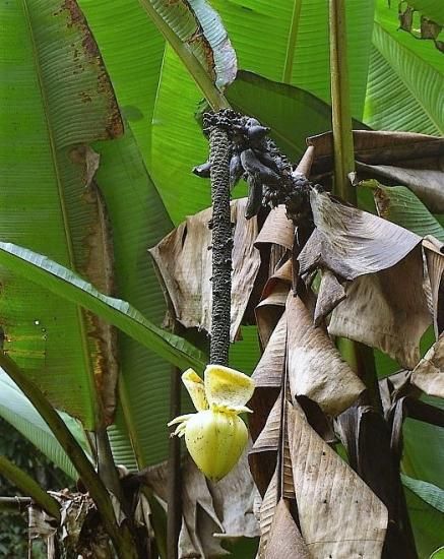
Is the surface at (414, 249) nearer the camera than the surface at (111, 2), or is it the reverse?
(A) the surface at (414, 249)
(B) the surface at (111, 2)
A
Report the depth value at the curled dry leaf at (370, 277).
(A) 221 cm
(B) 346 cm
A
What's the length of the vector from the curled dry leaf at (370, 277) to the surface at (309, 392)?
(A) 29 cm
(B) 16 cm
A
How far is the dark banana fruit cluster from me, looking through this camera?
(A) 414 cm
(B) 203 cm
(C) 49 cm
(D) 100 cm
B
